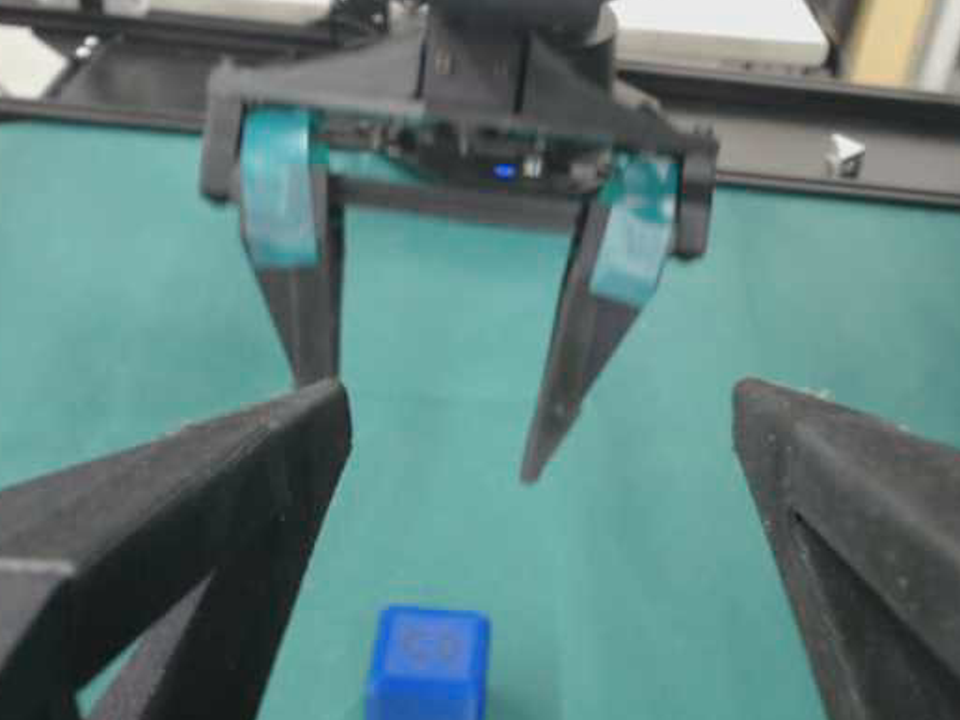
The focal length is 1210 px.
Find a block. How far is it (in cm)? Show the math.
Location: (428, 683)
Edge pixels: (369, 680), (484, 688)
Size in the image = √((484 - 369)² + (688 - 680)²) = 115 px
True size ≈ 3.8 cm
Depth = focal length · true size / size in the image = 1210 · 3.8 / 115 = 40.0 cm
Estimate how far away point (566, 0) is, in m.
0.242
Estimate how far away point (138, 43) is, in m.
0.832
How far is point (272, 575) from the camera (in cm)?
13.1
